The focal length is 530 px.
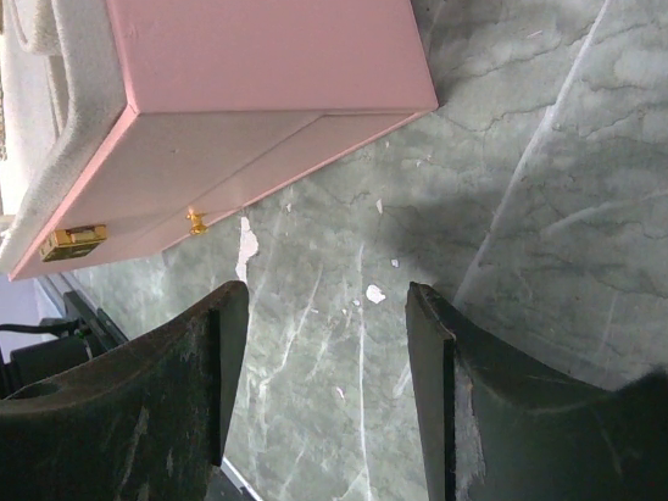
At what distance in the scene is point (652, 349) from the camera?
0.105 metres

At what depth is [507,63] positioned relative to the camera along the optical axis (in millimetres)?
118

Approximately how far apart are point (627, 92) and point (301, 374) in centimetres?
15.7

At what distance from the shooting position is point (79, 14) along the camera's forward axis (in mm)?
87

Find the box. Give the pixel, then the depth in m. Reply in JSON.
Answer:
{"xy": [248, 53], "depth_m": 0.102}

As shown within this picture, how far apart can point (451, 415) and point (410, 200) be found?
0.075 meters

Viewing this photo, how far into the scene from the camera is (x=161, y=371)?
0.088 metres

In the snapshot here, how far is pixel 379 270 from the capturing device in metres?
0.165

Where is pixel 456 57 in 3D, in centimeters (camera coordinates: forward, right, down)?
(12.9, 3.0, -4.8)

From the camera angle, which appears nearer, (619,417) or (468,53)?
(619,417)

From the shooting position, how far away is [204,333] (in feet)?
0.371

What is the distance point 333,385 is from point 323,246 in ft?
0.172

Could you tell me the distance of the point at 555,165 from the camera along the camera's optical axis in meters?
0.114

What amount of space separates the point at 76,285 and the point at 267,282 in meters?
0.371

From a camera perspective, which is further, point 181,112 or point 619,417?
point 181,112

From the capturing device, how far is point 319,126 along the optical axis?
124 mm

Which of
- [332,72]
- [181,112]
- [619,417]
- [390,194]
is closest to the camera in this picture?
[619,417]

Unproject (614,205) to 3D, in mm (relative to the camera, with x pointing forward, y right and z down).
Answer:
(105, 57, -9)
